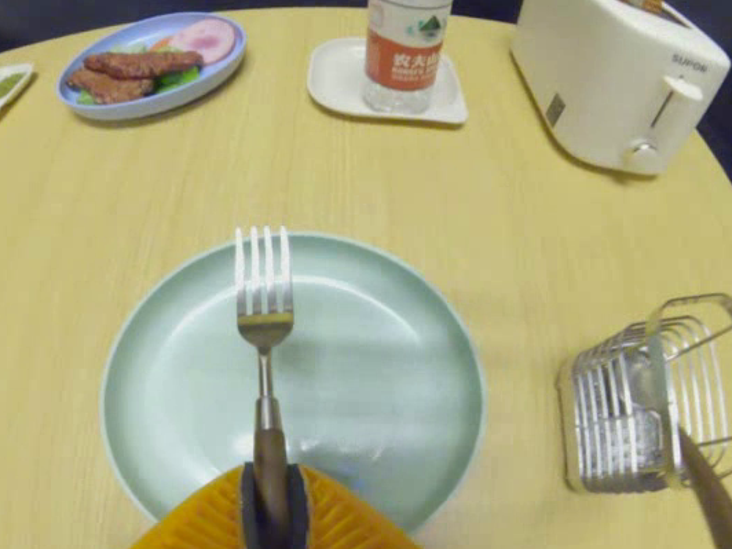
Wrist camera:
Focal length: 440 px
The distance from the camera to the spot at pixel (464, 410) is 221 mm.
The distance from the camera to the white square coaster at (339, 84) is 379 mm.
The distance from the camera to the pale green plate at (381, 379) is 237 mm.
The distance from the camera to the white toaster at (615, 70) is 250 mm.
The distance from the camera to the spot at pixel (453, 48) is 446 mm.
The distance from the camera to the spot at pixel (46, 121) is 339 mm.
